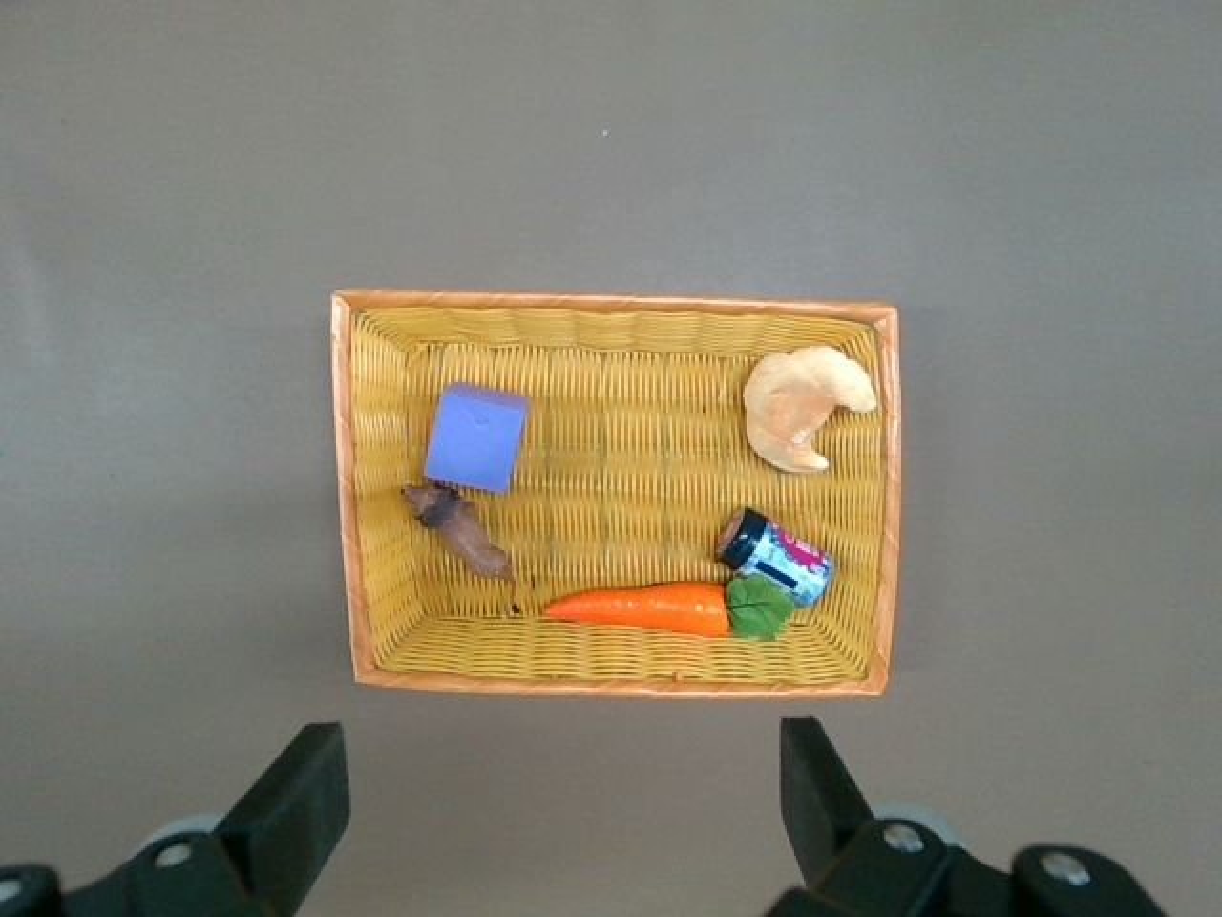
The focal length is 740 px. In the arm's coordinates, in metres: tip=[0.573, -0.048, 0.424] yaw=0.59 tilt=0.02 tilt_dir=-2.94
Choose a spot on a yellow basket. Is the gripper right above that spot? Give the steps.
Yellow basket: at (634, 469)
Spot straight below the gripper: (608, 480)
Gap right in the picture: about 0.021 m
Gap up in the picture: about 0.009 m
Picture right, in the arm's axes = (cos(yaw), sin(yaw)) = (cos(0.59), sin(0.59)) = (0.831, 0.556)
Picture up, in the arm's axes = (-sin(yaw), cos(yaw)) = (-0.556, 0.831)
Move = gap right * picture right + gap up * picture up = 0.021 * (0.831, 0.556) + 0.009 * (-0.556, 0.831) = (0.012, 0.019) m
Target = tip + move = (0.573, -0.048) + (0.012, 0.019) = (0.585, -0.029) m
Length of the move = sqrt(0.012^2 + 0.019^2) = 0.022 m
Lined up (within 0.02 m)? 0.022 >= 0.02, so no
